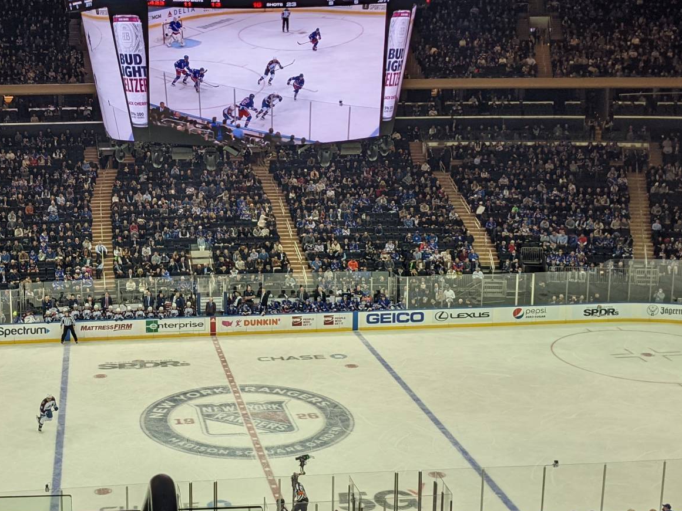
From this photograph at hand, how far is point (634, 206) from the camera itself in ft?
125

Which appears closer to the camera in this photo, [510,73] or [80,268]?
[80,268]

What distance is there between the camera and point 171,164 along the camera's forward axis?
36707 mm

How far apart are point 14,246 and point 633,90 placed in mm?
25348

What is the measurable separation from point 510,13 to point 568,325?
16.3 metres

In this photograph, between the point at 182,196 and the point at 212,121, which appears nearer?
the point at 212,121

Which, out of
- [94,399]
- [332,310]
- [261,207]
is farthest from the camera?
[261,207]

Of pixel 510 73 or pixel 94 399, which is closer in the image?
pixel 94 399

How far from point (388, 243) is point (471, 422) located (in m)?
13.6

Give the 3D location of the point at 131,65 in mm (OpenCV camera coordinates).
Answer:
(-4710, -4291, 22278)

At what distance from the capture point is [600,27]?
136 ft

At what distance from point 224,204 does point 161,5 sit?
16.2 metres

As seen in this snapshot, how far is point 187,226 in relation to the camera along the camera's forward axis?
112 ft

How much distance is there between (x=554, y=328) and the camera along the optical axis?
30910mm

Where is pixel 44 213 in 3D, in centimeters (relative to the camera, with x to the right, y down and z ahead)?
(-1022, -147, 3387)

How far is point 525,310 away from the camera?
3116cm

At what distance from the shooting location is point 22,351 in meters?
27.1

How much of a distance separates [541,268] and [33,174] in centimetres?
1794

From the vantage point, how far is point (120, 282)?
28.9 metres

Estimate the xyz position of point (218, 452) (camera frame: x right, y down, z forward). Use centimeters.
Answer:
(-240, 385, 1955)

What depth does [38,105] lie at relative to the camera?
38.7 m

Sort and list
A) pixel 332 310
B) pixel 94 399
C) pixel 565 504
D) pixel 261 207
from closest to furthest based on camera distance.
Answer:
1. pixel 565 504
2. pixel 94 399
3. pixel 332 310
4. pixel 261 207

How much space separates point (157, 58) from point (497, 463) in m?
11.0
